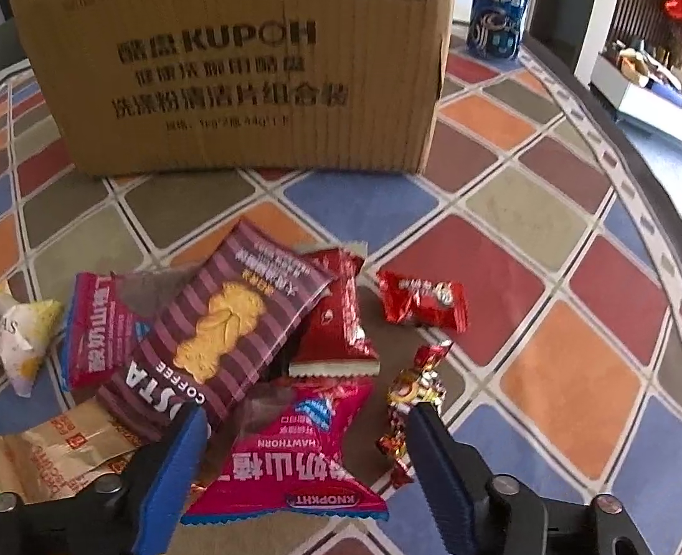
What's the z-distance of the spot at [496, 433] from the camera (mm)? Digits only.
136

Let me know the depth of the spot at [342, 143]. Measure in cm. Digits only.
20.1

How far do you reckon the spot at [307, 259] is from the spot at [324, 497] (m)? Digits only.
0.090

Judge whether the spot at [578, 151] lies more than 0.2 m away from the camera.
Yes.

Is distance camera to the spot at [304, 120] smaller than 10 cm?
No.

